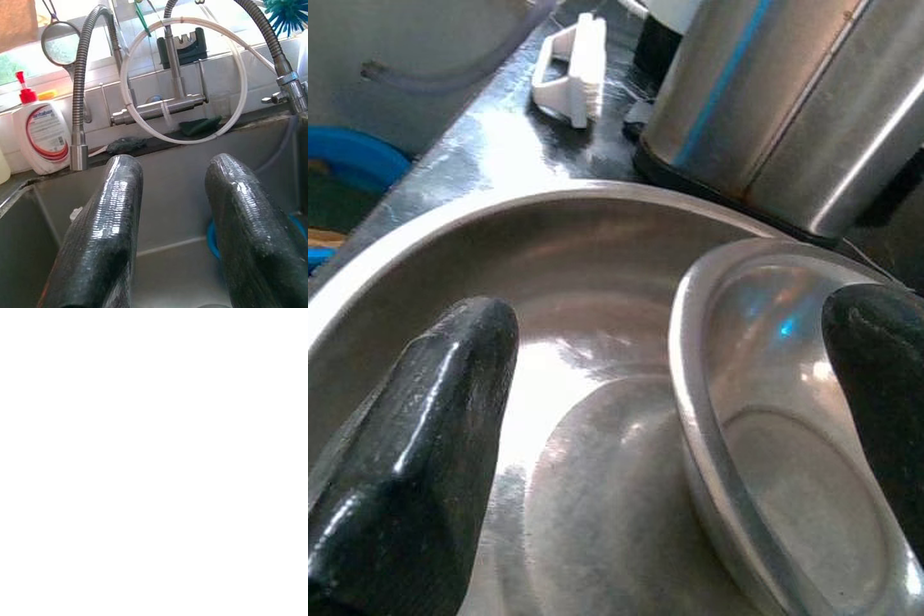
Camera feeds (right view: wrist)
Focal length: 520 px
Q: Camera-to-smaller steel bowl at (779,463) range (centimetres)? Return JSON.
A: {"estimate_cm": 15.5}
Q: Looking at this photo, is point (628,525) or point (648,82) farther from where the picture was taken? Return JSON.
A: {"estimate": "point (648,82)"}
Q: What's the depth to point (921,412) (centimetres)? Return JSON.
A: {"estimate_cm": 7.3}
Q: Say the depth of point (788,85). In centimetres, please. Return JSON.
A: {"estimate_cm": 18.9}
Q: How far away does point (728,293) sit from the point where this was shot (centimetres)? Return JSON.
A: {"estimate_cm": 13.8}
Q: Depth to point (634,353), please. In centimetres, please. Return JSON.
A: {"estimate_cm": 16.3}
